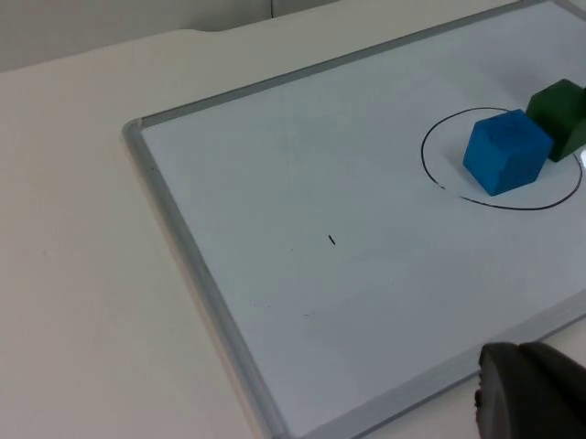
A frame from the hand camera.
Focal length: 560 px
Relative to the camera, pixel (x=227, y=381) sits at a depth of 0.403 meters.
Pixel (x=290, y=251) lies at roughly 0.479 meters from the camera.
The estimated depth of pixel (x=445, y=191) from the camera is 0.520 meters.
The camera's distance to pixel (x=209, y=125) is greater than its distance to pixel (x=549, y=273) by 0.136 meters.
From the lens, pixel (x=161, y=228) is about 0.501 meters away.
